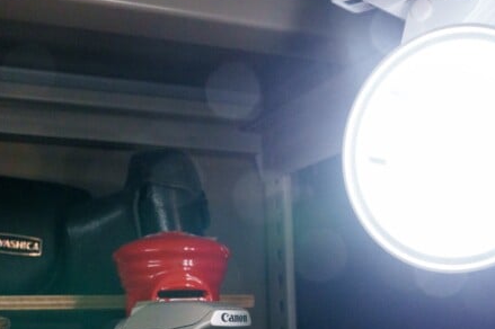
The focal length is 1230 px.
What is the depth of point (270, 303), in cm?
93.0
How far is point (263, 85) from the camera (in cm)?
88.0
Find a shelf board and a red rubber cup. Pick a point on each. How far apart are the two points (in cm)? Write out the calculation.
Shelf board: at (0, 301), depth ~ 76.1 cm
Red rubber cup: at (171, 267), depth ~ 74.8 cm
Gap in the image plane ~ 10.9 cm
Depth gap = 76.1 - 74.8 = 1.3 cm
Total distance = sqrt(gap in the image plane**2 + depth gap**2) = sqrt(10.9**2 + 1.3**2) = 11.0 cm
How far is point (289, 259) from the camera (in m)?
0.905
